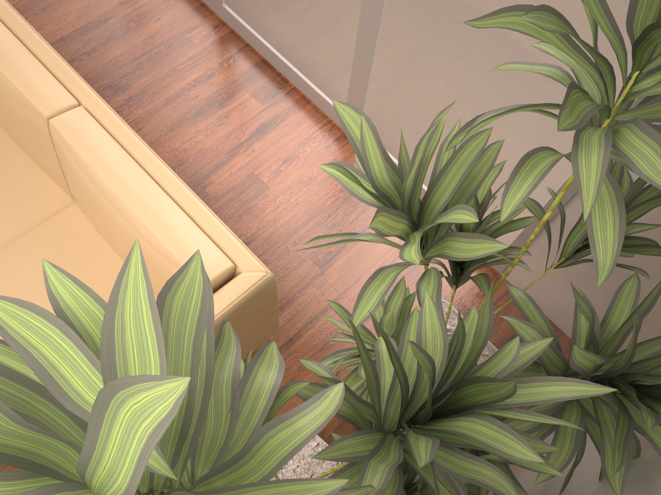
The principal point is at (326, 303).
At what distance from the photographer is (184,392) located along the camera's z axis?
373 millimetres

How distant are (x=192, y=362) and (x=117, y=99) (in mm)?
2642

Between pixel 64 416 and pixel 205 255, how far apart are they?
1110 millimetres

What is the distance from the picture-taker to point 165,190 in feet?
6.07

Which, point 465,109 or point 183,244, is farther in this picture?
point 465,109

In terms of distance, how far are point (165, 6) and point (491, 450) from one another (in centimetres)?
302

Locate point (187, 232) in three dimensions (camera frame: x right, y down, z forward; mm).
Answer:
(-431, -217, 1771)

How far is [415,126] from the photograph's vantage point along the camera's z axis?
2439 mm

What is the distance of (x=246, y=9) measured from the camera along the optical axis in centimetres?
285

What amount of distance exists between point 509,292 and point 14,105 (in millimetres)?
1742

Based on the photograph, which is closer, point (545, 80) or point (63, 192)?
point (545, 80)

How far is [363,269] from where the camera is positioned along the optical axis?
8.77ft

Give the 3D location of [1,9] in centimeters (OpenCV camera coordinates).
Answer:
(-116, -105, 204)

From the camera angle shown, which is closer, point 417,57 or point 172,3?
point 417,57

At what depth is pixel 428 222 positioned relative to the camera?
137 cm

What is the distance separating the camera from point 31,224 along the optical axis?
2.21 metres

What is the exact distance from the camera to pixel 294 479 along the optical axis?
556mm

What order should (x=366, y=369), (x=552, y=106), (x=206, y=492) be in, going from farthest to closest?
1. (x=366, y=369)
2. (x=552, y=106)
3. (x=206, y=492)

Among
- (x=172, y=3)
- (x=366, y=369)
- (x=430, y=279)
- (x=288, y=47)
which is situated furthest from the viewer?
(x=172, y=3)

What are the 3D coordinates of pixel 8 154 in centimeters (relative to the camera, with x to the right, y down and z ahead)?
(-128, -60, 229)

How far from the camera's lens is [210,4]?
3.08 meters

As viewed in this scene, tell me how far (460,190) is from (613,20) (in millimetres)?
484

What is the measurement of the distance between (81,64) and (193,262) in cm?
280
